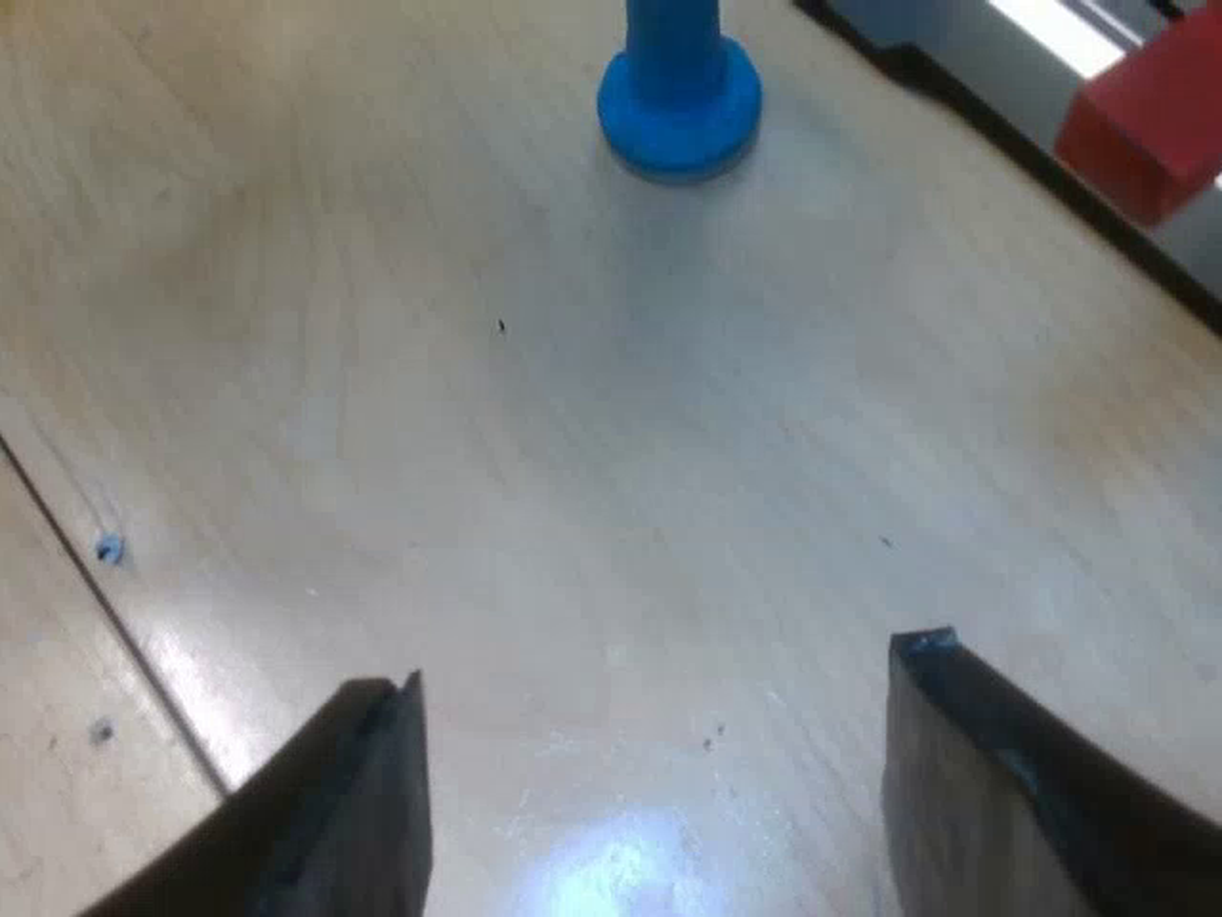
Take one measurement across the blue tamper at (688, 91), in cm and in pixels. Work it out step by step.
Physical span ≈ 5.0 cm
Opposite edges: (598, 91), (760, 91)
Apparent span = 760 - 598 = 162 px
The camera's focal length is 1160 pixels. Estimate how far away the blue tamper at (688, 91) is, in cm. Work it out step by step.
Distance = focal length * physical span / apparent span = 1160 * 5.0 / 162 = 35.8 cm
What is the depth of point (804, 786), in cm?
29.8
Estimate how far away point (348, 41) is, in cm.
39.7
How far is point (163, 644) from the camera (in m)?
0.325
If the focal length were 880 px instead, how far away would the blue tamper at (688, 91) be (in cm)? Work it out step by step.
Distance = focal length * physical span / apparent span = 880 * 5.0 / 162 = 27.2 cm
